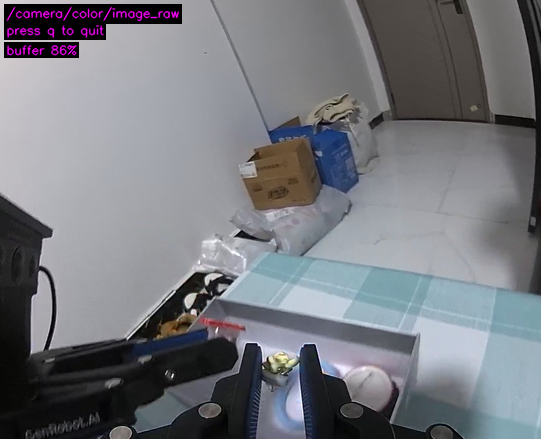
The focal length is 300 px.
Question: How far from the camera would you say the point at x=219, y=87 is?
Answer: 114.4 centimetres

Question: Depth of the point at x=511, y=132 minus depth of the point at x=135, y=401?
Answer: 140.0 centimetres

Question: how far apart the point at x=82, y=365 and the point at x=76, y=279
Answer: 84.5 centimetres

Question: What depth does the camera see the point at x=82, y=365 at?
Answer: 13.0 centimetres

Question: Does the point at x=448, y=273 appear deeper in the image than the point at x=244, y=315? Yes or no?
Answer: yes

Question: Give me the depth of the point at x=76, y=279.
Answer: 79.3 centimetres

